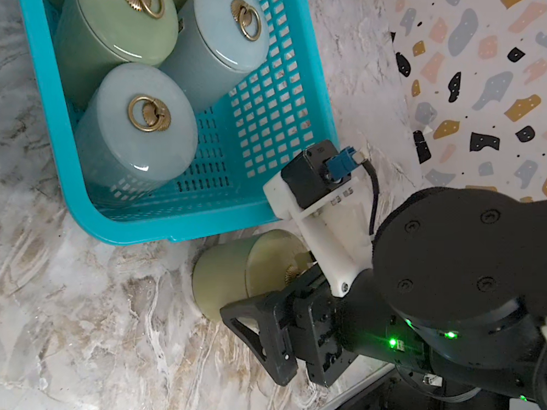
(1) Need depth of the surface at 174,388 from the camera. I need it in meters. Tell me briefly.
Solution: The depth of the surface at 174,388 is 0.314 meters.
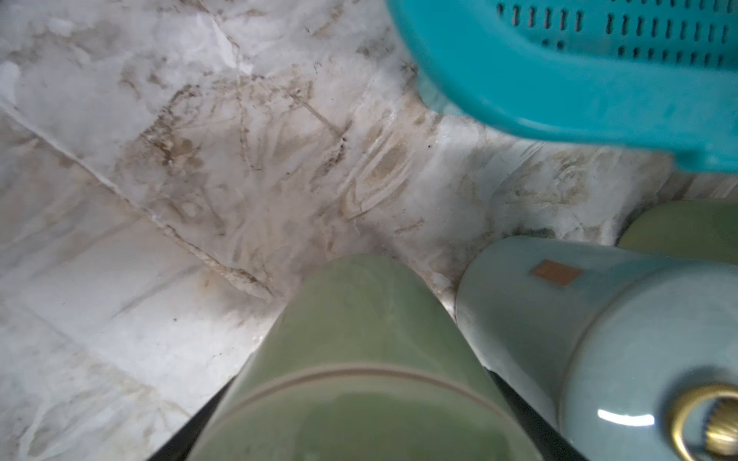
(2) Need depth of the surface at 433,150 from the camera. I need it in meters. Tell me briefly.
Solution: The depth of the surface at 433,150 is 0.146 meters.
